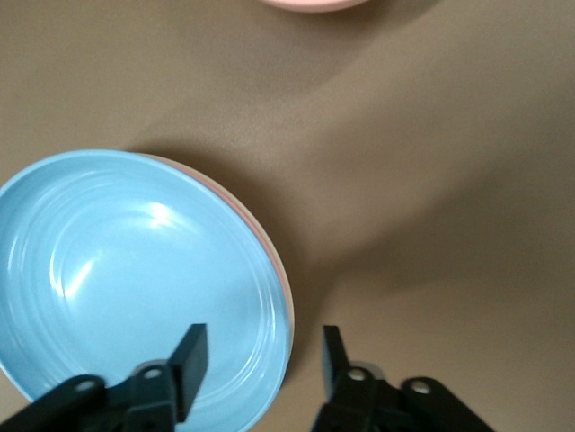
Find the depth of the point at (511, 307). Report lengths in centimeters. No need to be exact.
21 cm.
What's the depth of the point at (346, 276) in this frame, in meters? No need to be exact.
0.22 m.
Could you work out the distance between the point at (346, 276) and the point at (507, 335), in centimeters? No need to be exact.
10 cm.
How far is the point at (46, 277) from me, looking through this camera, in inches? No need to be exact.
9 in.
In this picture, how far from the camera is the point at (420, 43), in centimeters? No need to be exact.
19 cm.
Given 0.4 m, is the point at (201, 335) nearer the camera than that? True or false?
True.
